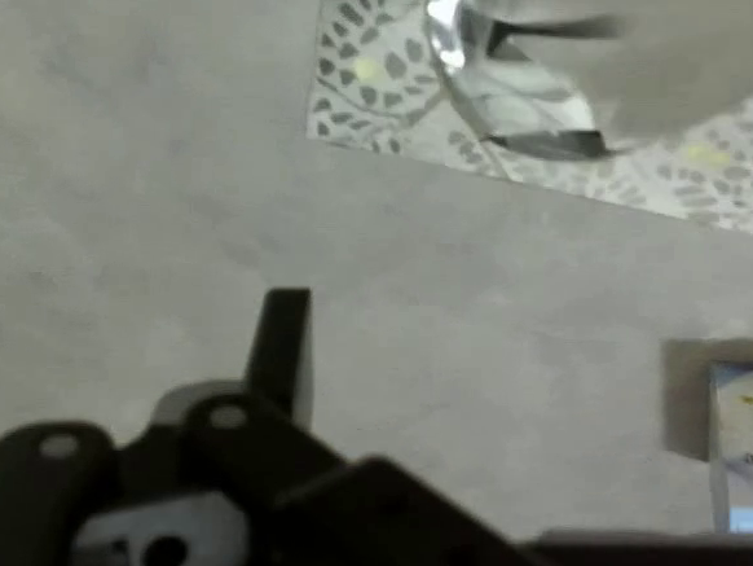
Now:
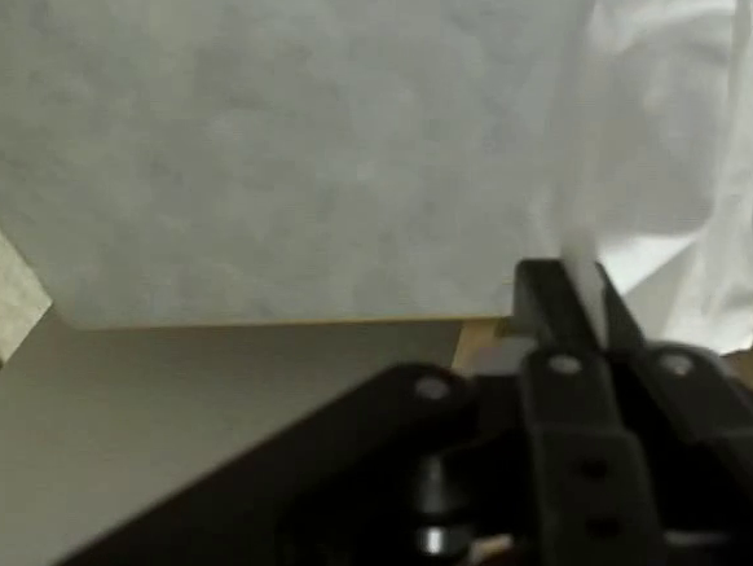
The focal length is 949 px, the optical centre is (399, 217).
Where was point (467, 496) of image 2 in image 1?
on the gripper
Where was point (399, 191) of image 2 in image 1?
hidden
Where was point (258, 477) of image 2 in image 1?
on the gripper
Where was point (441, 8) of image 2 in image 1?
[212, 237]
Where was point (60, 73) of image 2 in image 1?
out of view
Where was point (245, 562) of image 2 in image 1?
on the gripper
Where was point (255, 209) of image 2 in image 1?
out of view
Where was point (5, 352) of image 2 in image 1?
out of view
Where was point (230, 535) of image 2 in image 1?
on the gripper
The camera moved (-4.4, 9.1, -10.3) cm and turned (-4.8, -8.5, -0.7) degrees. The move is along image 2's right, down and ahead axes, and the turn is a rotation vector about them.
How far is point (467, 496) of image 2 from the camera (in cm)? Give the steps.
Same point in image 1: it moves with the camera, so can't triangulate
Estimated depth ~ 12.3 cm
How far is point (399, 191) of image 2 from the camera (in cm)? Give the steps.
Same point in image 1: hidden, so can't triangulate
Estimated depth ~ 64.0 cm
